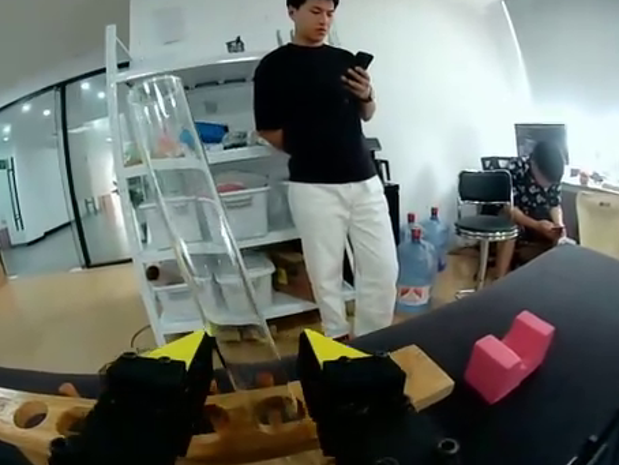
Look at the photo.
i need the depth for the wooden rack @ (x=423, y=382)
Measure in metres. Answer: 0.105 metres
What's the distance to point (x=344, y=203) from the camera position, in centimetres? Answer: 110.8 centimetres
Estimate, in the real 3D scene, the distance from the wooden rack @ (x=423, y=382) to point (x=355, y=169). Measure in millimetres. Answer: 1027 millimetres
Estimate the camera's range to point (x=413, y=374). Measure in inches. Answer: 4.4 inches
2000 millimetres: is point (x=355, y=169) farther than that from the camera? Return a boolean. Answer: false
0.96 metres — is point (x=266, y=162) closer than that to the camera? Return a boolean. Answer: false
